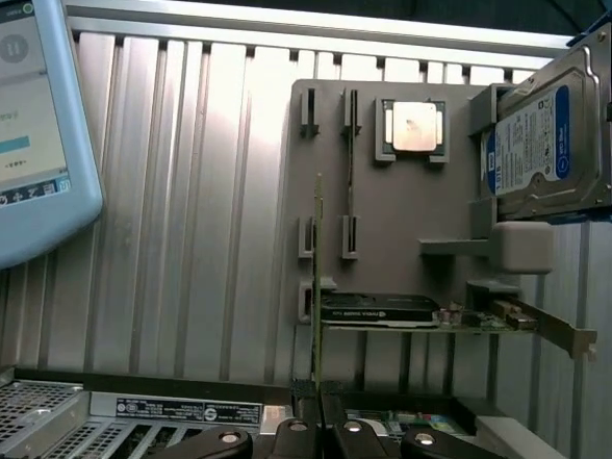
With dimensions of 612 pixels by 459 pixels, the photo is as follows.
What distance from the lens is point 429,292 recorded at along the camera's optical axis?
0.359 meters

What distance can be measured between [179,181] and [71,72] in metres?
0.120

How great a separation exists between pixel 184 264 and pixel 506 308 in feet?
0.865

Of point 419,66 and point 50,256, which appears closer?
point 50,256

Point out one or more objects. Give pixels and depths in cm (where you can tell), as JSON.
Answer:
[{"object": "screen", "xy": [11, 118], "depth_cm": 32.3}, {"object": "ram", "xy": [319, 274]}]

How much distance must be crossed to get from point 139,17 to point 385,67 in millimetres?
229

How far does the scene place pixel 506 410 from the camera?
0.369m

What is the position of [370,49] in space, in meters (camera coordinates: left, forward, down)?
(-0.059, 0.379, -0.166)

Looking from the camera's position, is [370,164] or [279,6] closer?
[370,164]

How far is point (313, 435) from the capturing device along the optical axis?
103 mm

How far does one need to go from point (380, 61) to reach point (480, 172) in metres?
0.136

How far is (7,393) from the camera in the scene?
0.314 m

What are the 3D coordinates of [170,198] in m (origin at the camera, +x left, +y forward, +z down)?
(0.120, 0.361, -0.028)

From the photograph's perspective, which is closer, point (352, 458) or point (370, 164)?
point (352, 458)

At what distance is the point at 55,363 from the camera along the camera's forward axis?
13.57 inches

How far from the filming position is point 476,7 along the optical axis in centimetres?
130.5

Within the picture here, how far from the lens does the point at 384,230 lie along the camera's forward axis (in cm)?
36.0

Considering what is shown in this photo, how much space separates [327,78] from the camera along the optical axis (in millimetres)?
375
